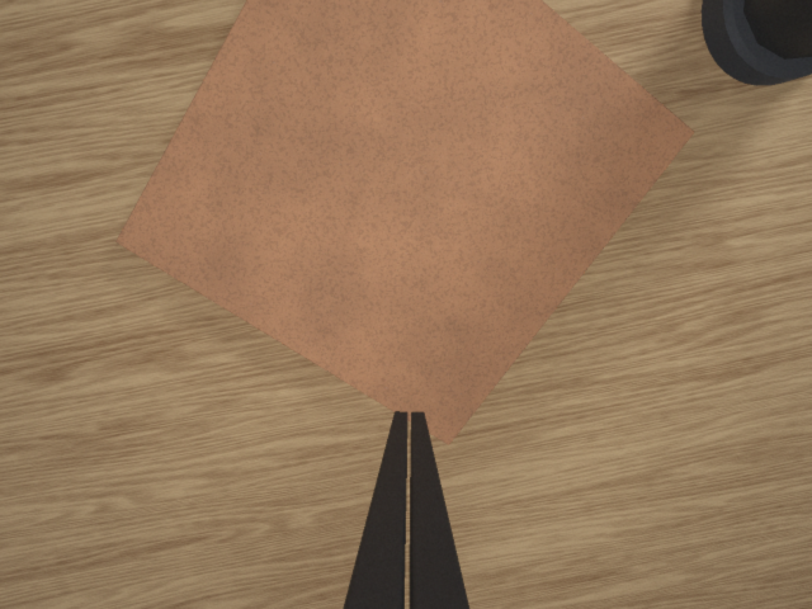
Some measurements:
> Which direction, up or down in its own view, must the hand go to point right at the box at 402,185?
As shown by the wrist cam, the gripper reaches the box in aim by moving up.
> The surface at 291,449 within 60 cm of the fingers' ends? (Y/N)
Y
> Is the surface at 223,86 to the gripper's left or to its right?
In this image, the surface at 223,86 sits on the gripper's left.
> Determine the displacement, expressed in the gripper frame, that brings the fingertips to the surface at 14,202. In cm, please.
Using the gripper's own axes, the move from the fingertips to the surface at 14,202 is 24.2 cm to the left, 4.6 cm up and 17.5 cm forward.
